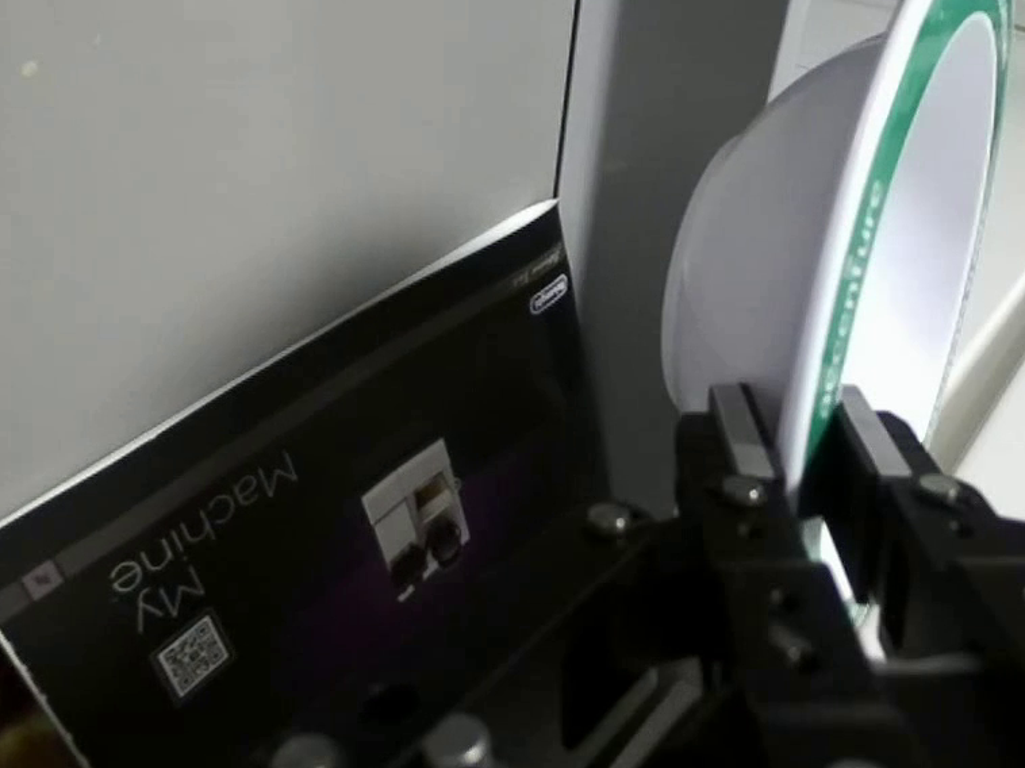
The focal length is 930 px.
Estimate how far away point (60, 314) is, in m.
0.200
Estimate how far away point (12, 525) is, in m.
0.206
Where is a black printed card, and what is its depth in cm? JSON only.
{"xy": [241, 579], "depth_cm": 25.6}
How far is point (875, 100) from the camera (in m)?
0.144
